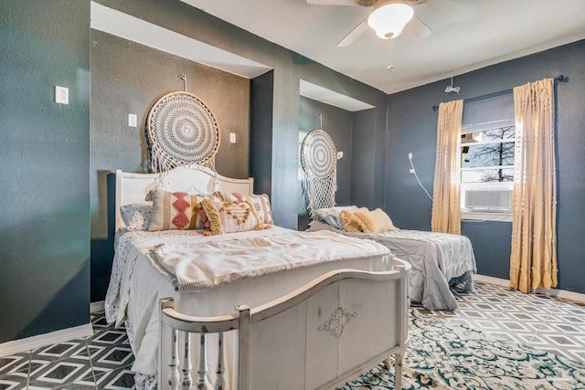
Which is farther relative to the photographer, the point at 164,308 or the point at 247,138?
the point at 247,138

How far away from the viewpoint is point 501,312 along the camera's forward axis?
2.56 metres

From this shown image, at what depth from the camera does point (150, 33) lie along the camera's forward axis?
246cm

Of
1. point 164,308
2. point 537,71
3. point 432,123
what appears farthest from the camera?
point 432,123

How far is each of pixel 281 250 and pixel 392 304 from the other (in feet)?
2.01

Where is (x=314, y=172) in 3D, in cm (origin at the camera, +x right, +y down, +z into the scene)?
(31, -32, 407)

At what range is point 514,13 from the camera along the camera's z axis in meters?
2.48

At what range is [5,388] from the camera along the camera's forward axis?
4.81ft

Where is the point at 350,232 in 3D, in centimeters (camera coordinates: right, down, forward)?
(65, 42, 329)

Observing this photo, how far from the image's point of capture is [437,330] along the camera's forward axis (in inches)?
86.4

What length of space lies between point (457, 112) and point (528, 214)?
57.2 inches

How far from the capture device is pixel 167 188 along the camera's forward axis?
267 centimetres

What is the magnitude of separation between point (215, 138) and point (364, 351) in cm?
244

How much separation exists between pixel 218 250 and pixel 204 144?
1736 millimetres

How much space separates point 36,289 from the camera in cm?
187

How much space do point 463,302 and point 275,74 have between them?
2.96m

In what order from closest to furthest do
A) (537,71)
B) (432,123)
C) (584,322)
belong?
(584,322) < (537,71) < (432,123)

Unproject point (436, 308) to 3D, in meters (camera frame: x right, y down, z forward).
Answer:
(1.26, 0.99, 2.57)

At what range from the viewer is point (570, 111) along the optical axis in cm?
295

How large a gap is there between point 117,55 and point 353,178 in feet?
11.3

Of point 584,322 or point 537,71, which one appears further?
point 537,71

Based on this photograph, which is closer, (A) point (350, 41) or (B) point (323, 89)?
(A) point (350, 41)

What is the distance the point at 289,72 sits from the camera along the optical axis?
3252 millimetres
